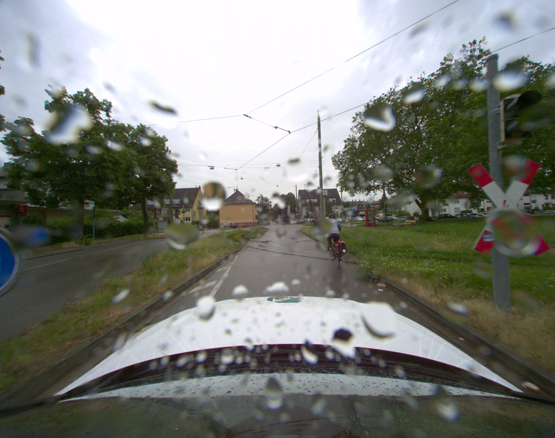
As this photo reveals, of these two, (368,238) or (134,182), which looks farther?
(134,182)

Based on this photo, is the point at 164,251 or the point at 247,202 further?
the point at 247,202

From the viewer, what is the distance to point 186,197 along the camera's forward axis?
6627cm

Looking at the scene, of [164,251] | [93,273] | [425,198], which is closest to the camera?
[93,273]

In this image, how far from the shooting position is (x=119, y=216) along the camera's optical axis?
1206 inches

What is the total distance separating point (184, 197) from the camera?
216ft

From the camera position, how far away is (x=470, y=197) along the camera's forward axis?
973 inches

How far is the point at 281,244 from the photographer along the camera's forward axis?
41.6 feet

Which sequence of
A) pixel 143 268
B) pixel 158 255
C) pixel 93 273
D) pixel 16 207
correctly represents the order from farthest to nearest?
pixel 16 207
pixel 158 255
pixel 143 268
pixel 93 273

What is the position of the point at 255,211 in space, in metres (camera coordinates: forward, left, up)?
(61.11, 7.67, 1.89)

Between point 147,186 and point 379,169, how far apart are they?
29.2 meters

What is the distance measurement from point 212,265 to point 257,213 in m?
68.3

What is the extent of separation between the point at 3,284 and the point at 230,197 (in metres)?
61.7

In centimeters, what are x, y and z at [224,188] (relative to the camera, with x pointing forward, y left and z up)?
(2377, 655, 335)

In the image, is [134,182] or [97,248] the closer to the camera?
[97,248]

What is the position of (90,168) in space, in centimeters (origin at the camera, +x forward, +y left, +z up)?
(1471, 1349, 346)

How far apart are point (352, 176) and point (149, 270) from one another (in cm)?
2540

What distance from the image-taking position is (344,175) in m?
29.0

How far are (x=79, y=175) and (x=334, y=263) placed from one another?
18902mm

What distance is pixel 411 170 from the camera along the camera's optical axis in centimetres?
2959

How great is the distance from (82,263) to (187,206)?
66.3m

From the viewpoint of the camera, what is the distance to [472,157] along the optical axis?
13.4 m

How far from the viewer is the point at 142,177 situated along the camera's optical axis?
782 inches
